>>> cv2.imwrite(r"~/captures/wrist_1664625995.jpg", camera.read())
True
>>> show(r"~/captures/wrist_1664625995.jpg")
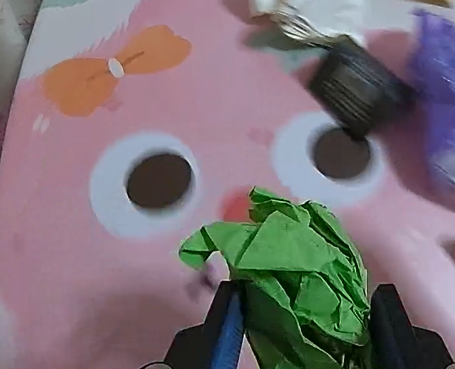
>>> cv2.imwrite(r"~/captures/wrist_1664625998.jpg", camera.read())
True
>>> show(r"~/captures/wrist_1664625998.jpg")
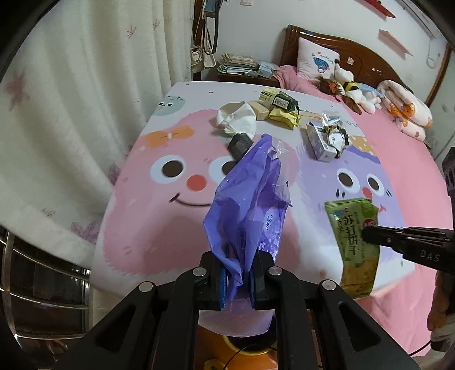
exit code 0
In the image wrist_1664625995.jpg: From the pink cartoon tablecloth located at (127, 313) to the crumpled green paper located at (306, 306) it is 13.0 cm.
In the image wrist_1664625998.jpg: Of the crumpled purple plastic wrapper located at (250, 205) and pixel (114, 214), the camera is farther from pixel (114, 214).
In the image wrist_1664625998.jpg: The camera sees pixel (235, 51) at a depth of 113.9 cm.
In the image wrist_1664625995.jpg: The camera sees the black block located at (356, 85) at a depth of 23.4 cm.
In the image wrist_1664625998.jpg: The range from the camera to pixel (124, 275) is 19.6 cm.
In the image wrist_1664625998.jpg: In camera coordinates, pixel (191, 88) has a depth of 49.6 cm.
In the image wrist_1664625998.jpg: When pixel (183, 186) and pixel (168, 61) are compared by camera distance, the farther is pixel (168, 61).
